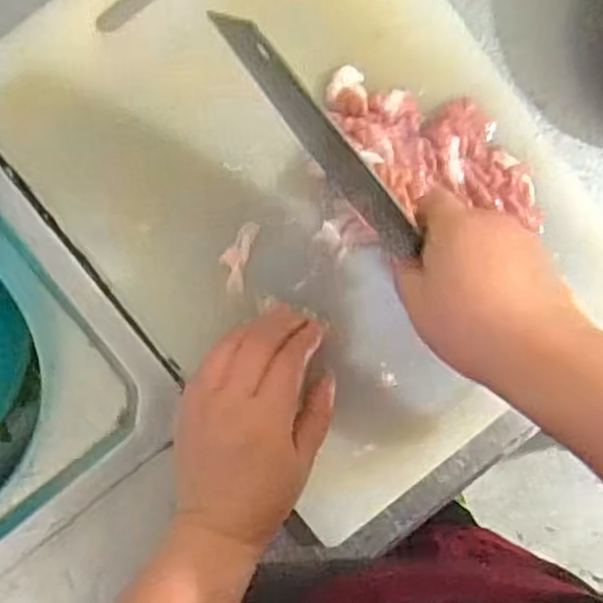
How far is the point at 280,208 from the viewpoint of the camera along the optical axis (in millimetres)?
478

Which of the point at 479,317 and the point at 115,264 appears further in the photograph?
the point at 115,264

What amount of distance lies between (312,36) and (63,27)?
0.155m

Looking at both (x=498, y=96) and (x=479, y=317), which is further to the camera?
(x=498, y=96)

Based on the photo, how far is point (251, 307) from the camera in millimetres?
477

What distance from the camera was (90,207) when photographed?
48.2cm

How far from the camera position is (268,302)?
18.81 inches

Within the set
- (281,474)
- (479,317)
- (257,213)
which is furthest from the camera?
(257,213)

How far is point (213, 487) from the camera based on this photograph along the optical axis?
15.88 inches

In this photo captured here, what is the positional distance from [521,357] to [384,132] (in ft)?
0.612

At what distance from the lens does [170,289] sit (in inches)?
18.85

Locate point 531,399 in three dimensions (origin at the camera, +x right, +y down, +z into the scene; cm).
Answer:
(10.7, 4.7, 34.7)

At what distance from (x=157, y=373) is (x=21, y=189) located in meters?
0.144

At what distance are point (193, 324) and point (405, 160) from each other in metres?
0.167

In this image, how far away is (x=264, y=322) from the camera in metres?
0.458

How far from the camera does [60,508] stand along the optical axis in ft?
1.566

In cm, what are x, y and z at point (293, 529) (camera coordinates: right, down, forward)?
(-0.5, 15.0, 48.0)

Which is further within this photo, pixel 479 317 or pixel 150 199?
pixel 150 199

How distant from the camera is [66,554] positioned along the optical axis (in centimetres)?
47.4

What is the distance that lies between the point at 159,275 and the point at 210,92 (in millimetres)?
120

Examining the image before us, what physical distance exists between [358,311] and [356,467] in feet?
0.336

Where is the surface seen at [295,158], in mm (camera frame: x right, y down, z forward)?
(-4, -88, 475)

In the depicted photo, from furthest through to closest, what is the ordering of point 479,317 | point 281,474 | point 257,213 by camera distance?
1. point 257,213
2. point 281,474
3. point 479,317
